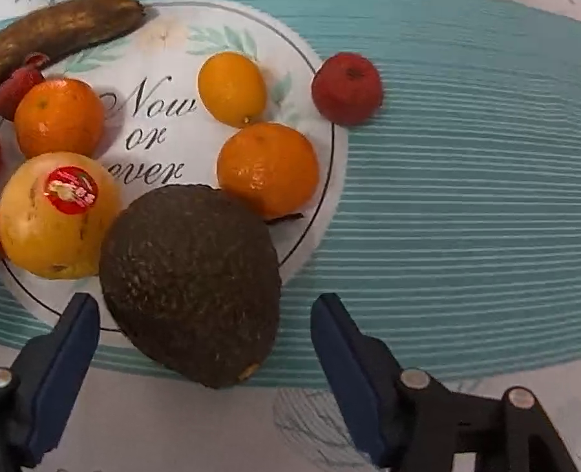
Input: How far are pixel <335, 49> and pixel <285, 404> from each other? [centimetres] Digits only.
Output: 17.6
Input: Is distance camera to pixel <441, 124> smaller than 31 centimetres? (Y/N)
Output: Y
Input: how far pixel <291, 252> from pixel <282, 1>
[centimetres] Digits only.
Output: 15.1
